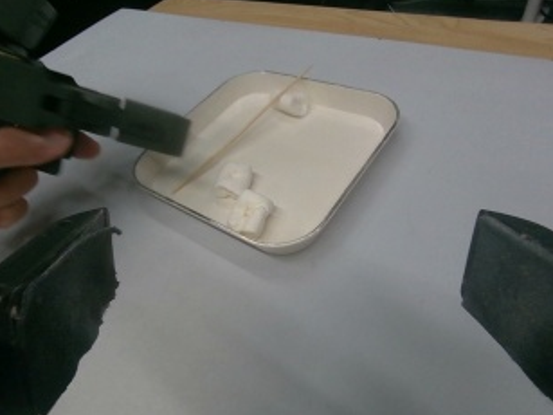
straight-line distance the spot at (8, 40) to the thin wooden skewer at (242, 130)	16.4 cm
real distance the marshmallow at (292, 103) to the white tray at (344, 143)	5.9 cm
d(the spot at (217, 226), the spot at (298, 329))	7.5 cm
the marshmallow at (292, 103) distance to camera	31.1 cm
